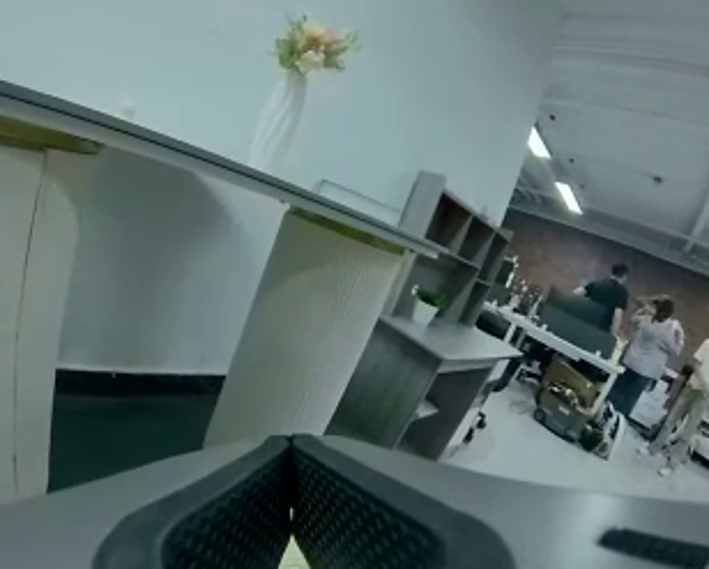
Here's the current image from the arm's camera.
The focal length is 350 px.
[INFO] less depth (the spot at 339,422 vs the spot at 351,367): The spot at 351,367.
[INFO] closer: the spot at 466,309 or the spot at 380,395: The spot at 380,395.
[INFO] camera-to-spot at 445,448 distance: 1.8m.
